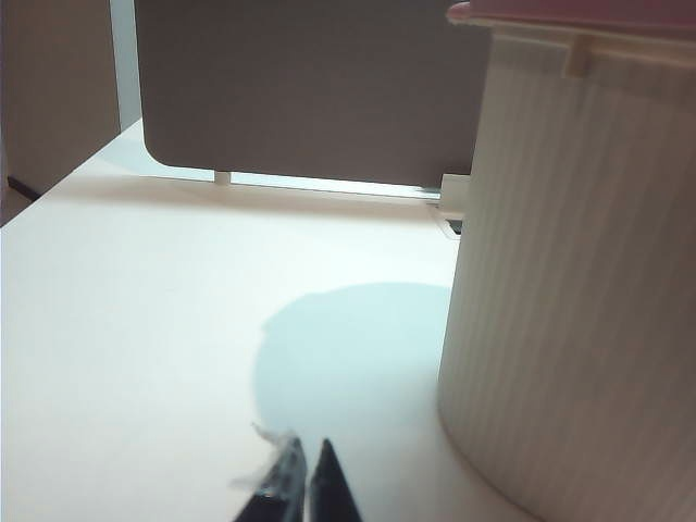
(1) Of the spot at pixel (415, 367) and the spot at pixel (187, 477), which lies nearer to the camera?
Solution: The spot at pixel (187, 477).
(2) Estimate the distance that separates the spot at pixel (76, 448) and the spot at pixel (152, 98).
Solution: 502 mm.
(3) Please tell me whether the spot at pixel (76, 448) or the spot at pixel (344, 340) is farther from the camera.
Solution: The spot at pixel (344, 340).
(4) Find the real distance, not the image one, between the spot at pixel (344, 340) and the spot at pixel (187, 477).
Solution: 169 mm.
